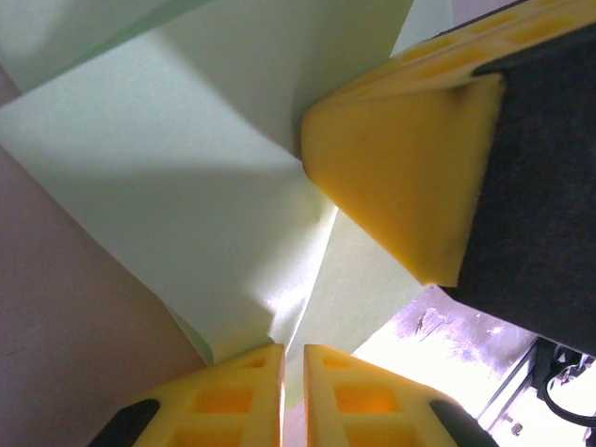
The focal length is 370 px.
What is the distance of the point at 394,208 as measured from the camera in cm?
6.2

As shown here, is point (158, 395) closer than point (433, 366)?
Yes

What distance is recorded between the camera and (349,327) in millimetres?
111

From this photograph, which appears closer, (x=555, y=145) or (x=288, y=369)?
(x=555, y=145)

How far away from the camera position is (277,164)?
0.252 feet

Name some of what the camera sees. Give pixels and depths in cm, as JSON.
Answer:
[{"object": "paper", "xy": [165, 167], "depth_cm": 6.3}]

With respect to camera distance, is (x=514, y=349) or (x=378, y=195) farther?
(x=514, y=349)

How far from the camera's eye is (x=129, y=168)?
0.197ft

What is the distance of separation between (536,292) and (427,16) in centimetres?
7.2

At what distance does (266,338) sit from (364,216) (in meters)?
0.041

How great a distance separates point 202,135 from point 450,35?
56 mm

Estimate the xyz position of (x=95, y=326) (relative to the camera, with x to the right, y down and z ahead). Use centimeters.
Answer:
(-3.6, 1.8, 6.4)

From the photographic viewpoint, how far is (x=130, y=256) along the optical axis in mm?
64

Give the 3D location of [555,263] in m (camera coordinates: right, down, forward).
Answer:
(0.038, 0.006, 0.054)

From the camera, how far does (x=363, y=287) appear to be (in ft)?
0.357

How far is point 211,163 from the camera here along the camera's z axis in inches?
2.68

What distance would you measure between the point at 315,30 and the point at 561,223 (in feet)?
0.180

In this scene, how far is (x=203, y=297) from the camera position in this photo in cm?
7.6
